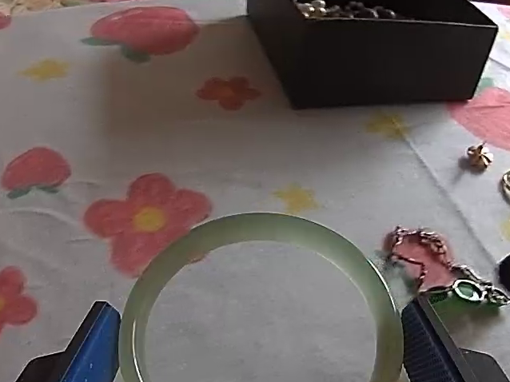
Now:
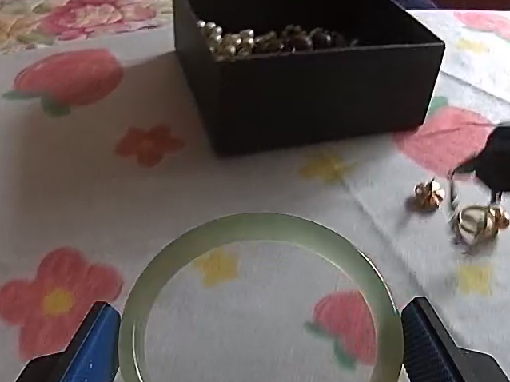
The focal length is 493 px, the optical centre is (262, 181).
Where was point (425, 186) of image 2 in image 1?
[476, 149]
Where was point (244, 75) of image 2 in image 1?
[324, 35]
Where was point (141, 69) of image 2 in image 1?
[215, 28]
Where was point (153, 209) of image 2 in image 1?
[235, 147]
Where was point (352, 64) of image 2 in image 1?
[418, 35]
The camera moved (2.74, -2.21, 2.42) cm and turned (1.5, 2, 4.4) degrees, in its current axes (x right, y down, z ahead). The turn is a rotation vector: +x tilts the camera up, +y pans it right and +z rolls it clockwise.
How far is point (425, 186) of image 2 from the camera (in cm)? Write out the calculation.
In image 1: (476, 149)
Lens distortion: too large to triangulate
Depth by eye ≈ 23.7 cm
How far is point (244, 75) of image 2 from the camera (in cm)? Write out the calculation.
In image 1: (324, 35)
Lens distortion: too large to triangulate
Depth by eye ≈ 22.0 cm
